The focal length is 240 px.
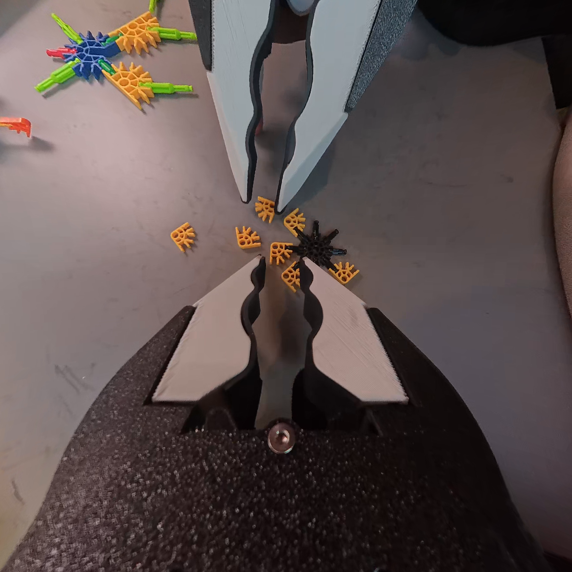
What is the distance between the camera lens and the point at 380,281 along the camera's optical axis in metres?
0.159

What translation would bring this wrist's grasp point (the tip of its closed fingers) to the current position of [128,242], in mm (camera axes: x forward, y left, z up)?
(3, 102, 14)

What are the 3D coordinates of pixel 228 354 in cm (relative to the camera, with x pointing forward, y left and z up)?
(7.6, 1.8, -2.2)

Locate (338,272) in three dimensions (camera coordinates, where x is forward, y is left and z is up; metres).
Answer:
(0.157, -0.034, 0.009)

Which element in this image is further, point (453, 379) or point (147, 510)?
point (453, 379)

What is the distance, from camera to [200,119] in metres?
0.177

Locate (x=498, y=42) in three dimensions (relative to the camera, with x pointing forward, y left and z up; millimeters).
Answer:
(206, -182, 208)

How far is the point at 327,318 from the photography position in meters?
0.091

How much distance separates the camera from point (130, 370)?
7.1 centimetres

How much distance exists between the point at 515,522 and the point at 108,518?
0.238 feet

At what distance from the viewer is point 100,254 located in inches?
6.01

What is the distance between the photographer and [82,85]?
0.177 metres

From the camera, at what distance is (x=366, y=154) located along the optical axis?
0.179m

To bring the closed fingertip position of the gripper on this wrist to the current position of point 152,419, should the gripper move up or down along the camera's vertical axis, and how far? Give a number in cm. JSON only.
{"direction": "down", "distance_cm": 4.7}

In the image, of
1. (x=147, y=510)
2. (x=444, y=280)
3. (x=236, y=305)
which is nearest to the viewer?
(x=147, y=510)

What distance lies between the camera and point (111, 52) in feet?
0.596

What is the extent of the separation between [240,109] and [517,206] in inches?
7.98

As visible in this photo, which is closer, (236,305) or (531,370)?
(236,305)

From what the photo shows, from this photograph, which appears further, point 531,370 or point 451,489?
point 531,370

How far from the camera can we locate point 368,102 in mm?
188

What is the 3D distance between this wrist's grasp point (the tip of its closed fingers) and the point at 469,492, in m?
0.124

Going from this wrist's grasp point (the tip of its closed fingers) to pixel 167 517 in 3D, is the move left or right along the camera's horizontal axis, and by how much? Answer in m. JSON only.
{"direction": "left", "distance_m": 0.020}

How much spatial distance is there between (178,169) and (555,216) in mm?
269

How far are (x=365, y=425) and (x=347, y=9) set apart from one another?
153 mm

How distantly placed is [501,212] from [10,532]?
0.348 meters

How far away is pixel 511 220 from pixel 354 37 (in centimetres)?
16.3

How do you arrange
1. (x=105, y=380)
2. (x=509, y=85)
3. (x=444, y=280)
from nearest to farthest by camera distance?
1. (x=105, y=380)
2. (x=444, y=280)
3. (x=509, y=85)
